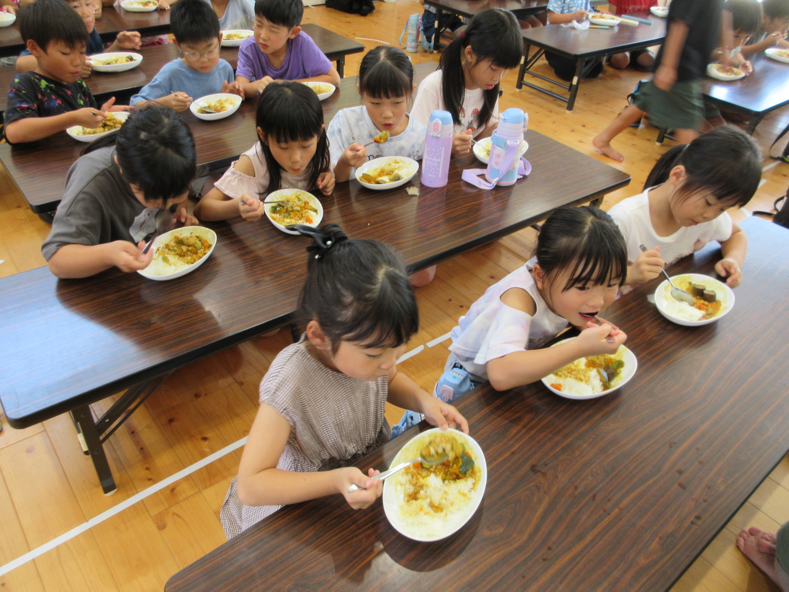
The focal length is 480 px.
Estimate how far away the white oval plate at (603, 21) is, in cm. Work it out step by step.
Edge pixels: (589, 21), (620, 21)
Real size ≈ 30.8 cm
Size in pixels = 620 − 589 = 31 px
Distance = focal length × real size / size in pixels = 480 × 30.8 / 31 = 476.9 cm
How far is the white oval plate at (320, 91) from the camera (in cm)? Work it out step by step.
Edge pixels: (307, 86), (335, 86)
Real size ≈ 15.2 cm
Size in pixels = 335 − 307 = 28 px
Distance = focal length × real size / size in pixels = 480 × 15.2 / 28 = 260.6 cm
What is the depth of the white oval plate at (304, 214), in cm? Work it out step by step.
Edge pixels: (264, 211), (323, 211)
Real size ≈ 21.2 cm
Size in pixels = 323 − 264 = 59 px
Distance = focal length × real size / size in pixels = 480 × 21.2 / 59 = 172.5 cm
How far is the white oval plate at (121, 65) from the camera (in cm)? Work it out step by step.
Edge pixels: (88, 61), (142, 58)
Real size ≈ 30.2 cm
Size in pixels = √((142 − 88)² + (61 − 58)²) = 54 px
Distance = focal length × real size / size in pixels = 480 × 30.2 / 54 = 268.4 cm
